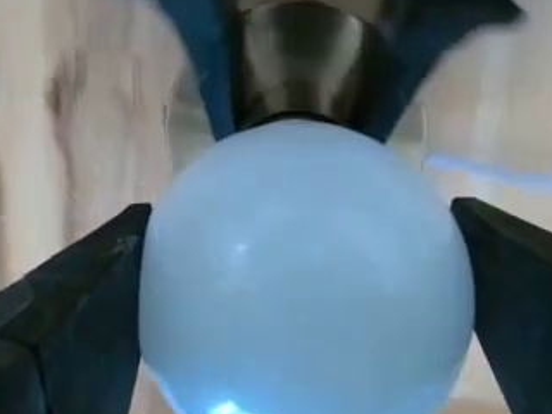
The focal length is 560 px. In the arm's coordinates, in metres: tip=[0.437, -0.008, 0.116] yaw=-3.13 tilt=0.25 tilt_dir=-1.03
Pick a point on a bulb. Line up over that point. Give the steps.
Bulb: pixel (307, 280)
Spot straight below the gripper: (307, 235)
Error right in the image ~ 0.001 m
Error up in the image ~ 0.001 m
Image right, in the arm's axes = (cos(yaw), sin(yaw)) = (cos(-3.13), sin(-3.13)) = (-1.000, -0.012)
Image up, in the arm's axes = (-sin(yaw), cos(yaw)) = (0.012, -1.000)
Move = error right * image right + error up * image up = 0.001 * (-1.000, -0.012) + 0.001 * (0.012, -1.000) = (-0.001, -0.001) m
New position = tip + move = (0.437, -0.008) + (-0.001, -0.001) = (0.436, -0.009) m
Length of the move = sqrt((-0.001)**2 + (-0.001)**2) = 0.001 m
Lined up before moving (within 0.02 m)? 0.001 < 0.02, so yes
